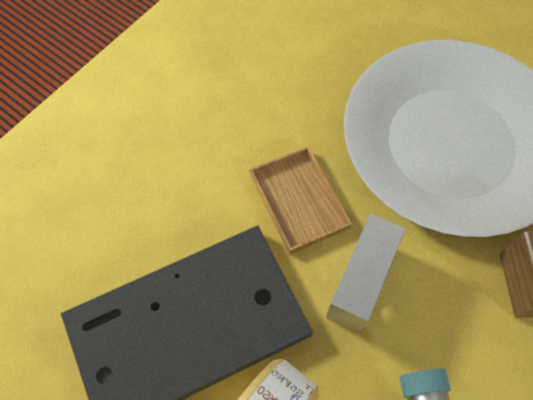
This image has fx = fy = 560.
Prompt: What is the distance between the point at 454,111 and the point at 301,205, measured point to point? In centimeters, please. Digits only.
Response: 16.1

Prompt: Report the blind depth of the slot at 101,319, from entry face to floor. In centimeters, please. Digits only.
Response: 0.6

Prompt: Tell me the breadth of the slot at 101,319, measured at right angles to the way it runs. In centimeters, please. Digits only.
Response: 0.7

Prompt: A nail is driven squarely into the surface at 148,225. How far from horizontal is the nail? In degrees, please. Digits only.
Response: 90

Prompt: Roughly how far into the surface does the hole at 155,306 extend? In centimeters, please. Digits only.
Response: 1.1

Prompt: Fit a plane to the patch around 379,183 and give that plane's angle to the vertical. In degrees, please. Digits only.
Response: 61

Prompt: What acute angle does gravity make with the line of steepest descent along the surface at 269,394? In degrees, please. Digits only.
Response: 66

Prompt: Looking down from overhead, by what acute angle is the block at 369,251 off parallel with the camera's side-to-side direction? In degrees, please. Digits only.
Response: 64

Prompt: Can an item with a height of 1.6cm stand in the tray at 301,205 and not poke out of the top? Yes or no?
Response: No.

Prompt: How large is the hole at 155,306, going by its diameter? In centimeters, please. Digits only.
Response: 0.7

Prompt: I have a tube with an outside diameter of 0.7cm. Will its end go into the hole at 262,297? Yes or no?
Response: Yes.

